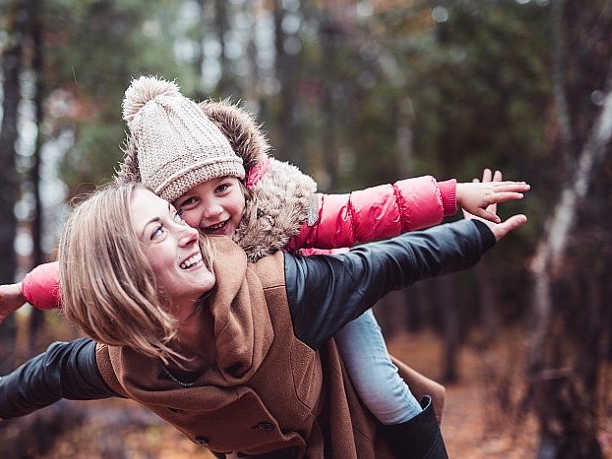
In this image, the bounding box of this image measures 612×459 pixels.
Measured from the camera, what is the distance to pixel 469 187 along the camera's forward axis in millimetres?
2194

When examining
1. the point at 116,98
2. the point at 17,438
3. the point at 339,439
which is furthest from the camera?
the point at 116,98

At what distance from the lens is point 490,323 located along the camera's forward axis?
1202 cm

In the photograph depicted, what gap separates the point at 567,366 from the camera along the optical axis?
7009 millimetres

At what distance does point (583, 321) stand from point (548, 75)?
157 inches

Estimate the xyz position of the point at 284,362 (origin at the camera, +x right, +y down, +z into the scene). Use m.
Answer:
(-0.07, 0.43, 1.89)

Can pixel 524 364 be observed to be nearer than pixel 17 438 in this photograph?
No

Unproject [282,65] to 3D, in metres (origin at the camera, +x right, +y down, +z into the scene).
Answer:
(-0.55, -3.86, 13.71)

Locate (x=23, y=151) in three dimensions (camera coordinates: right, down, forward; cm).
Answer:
(-463, -128, 950)

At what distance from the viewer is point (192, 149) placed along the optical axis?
208cm

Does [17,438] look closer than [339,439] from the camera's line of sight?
No

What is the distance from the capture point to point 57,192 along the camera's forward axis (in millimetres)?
11875

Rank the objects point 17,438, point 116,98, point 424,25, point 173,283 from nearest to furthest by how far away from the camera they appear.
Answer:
point 173,283 < point 17,438 < point 116,98 < point 424,25

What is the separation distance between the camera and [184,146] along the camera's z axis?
6.82 feet

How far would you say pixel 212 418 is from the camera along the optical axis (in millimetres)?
1953

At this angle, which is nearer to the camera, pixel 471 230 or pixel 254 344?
pixel 254 344

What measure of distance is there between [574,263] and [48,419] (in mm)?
6361

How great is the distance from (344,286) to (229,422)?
0.60 m

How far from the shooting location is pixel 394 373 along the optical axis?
2.30 meters

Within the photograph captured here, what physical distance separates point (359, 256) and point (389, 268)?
0.38 feet

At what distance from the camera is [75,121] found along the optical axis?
906cm

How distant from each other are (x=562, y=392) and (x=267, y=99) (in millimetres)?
12533

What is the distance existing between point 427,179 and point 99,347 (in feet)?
4.40
